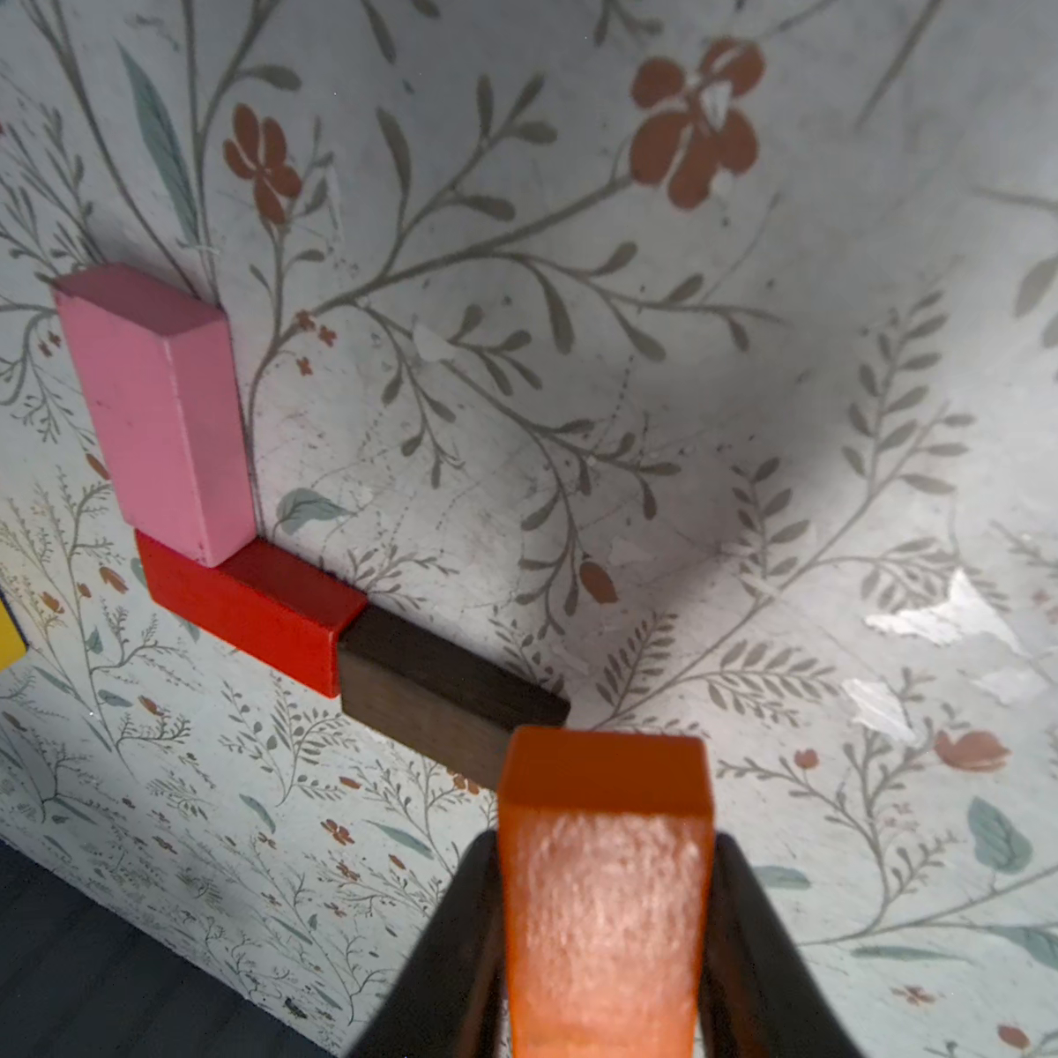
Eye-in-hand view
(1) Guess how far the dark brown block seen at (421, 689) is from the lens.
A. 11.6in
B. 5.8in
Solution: B. 5.8in
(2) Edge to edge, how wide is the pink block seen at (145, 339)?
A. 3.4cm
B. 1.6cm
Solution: A. 3.4cm
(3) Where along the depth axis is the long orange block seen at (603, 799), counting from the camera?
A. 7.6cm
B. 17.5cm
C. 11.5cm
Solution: A. 7.6cm
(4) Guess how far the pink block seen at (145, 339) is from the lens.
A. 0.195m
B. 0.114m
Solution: B. 0.114m
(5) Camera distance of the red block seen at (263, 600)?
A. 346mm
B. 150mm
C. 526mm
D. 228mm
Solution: B. 150mm
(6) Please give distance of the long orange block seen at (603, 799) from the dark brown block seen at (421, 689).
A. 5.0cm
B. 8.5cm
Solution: B. 8.5cm
